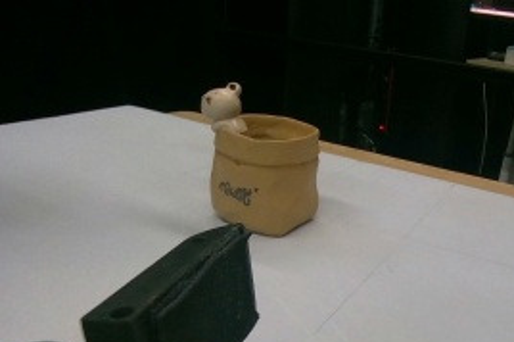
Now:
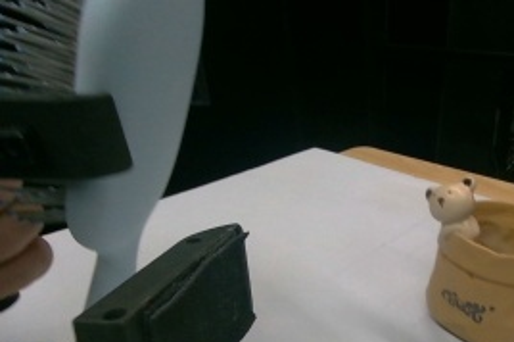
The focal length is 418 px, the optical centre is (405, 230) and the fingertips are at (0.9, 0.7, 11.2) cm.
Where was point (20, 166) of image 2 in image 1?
out of view
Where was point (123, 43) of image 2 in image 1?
out of view
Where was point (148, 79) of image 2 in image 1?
out of view
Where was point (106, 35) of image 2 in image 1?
out of view
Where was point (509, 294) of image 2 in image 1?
[268, 175]
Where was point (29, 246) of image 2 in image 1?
out of view
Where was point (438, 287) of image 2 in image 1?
[216, 182]
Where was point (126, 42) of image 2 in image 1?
out of view
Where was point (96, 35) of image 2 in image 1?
out of view
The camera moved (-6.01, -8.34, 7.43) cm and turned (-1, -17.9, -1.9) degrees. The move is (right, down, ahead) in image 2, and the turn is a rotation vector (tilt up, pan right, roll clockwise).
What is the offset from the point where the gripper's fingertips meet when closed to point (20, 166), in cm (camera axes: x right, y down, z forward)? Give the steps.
In image 1: out of view, so can't triangulate
Depth by eye ≈ 11.3 cm
Right of the camera = (x - centre x) × depth / focal length = (20 - 405) × 11.3 / 418 = -10.4 cm
Down from the camera = (y - centre y) × depth / focal length = (166 - 230) × 11.3 / 418 = -1.7 cm
Offset = (right, down, depth) - fingertips = (-10.4, -1.7, 11.3) - (0.9, 0.7, 11.2) = (-11.3, -2.4, 0.1) cm
Between the fingers? no
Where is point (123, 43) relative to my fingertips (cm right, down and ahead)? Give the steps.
In image 1: out of view, so can't triangulate
Depth by eye ≈ 11.8 cm
Right of the camera = (x - centre x) × depth / focal length = (123 - 405) × 11.8 / 418 = -8.0 cm
Down from the camera = (y - centre y) × depth / focal length = (43 - 230) × 11.8 / 418 = -5.3 cm
Offset = (right, down, depth) - fingertips = (-8.0, -5.3, 11.8) - (0.9, 0.7, 11.2) = (-8.9, -6.0, 0.6) cm
Between the fingers? no
